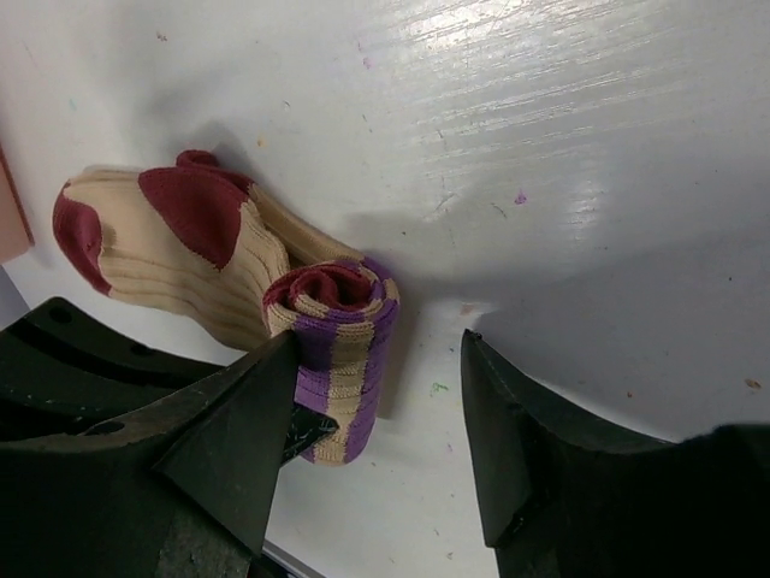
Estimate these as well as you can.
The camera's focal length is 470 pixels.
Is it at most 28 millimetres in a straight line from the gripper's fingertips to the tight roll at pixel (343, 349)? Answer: yes
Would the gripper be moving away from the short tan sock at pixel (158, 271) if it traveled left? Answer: no
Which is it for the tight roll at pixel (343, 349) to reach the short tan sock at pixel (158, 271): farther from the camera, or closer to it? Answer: farther
